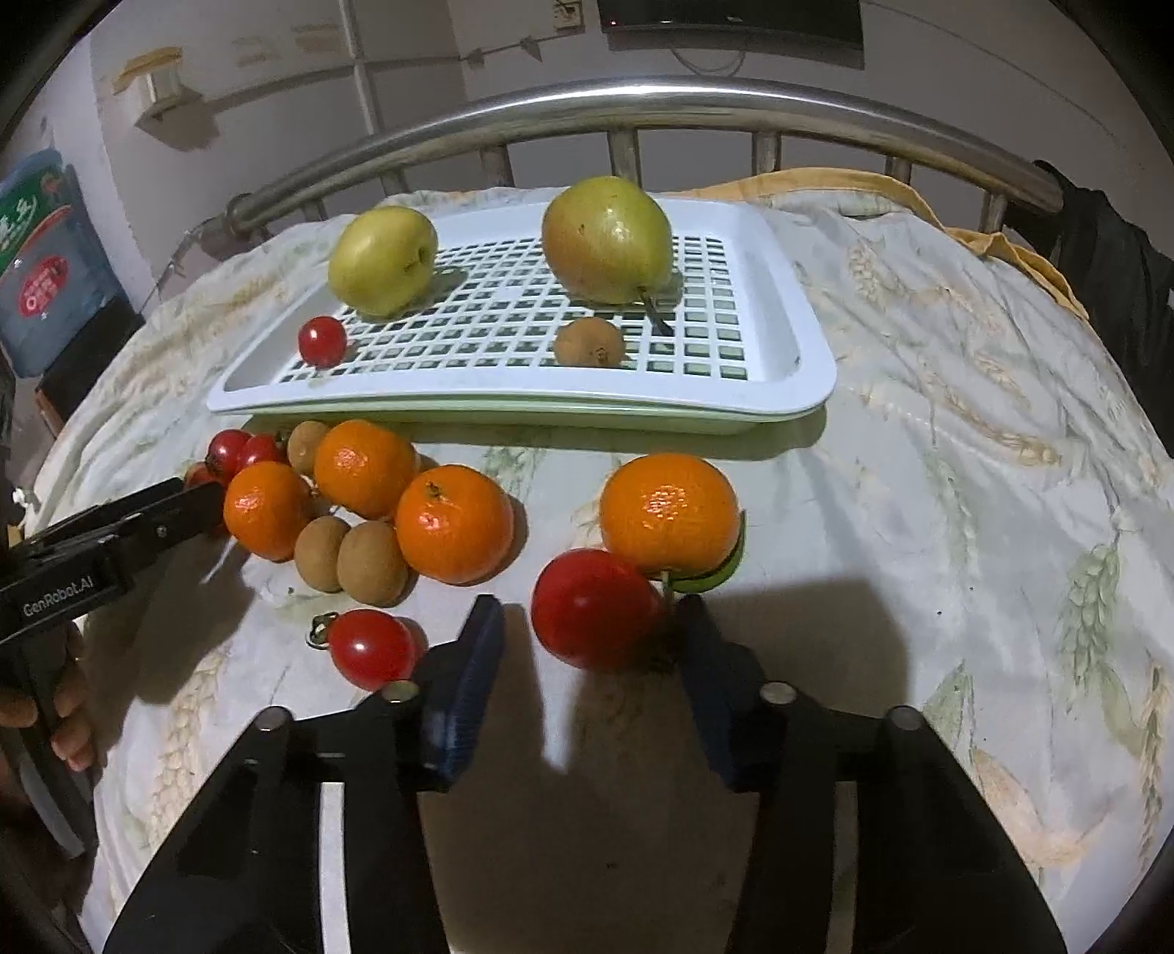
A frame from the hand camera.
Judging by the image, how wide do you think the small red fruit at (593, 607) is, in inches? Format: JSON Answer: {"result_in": 1.2}
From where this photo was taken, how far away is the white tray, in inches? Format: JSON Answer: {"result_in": 7.4}
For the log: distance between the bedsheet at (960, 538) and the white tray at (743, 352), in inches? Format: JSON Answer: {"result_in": 4.8}
